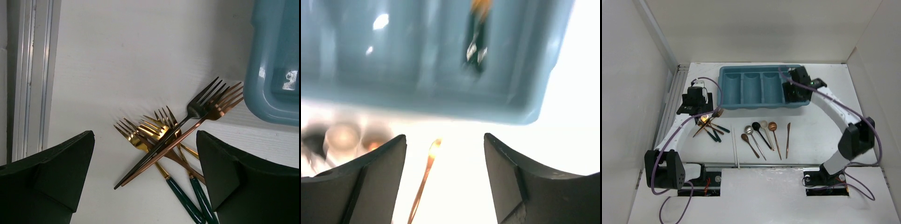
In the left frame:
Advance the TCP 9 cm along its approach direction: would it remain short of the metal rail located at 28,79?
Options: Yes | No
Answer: Yes
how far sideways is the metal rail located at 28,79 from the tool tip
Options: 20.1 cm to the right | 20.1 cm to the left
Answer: 20.1 cm to the left
